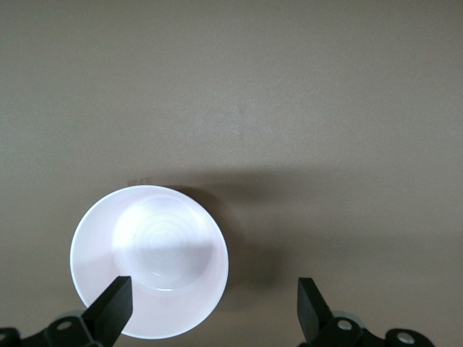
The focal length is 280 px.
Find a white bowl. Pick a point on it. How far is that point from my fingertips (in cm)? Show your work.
Where the fingertips would meet: pixel (216, 282), depth ≈ 16.4 cm
White bowl: pixel (150, 234), depth ≈ 25.2 cm
Ahead = object depth - fingertip depth = 25.2 - 16.4 = 8.8 cm
Right of the fingertips ≈ -6.5 cm
Down from the fingertips ≈ -1.0 cm
Total distance = √(ahead² + right² + down²) = √(8.8² + (-6.5)² + (-1.0)²) = 11.0 cm
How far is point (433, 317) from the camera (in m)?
0.254
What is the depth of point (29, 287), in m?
0.260
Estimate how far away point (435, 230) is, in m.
0.247
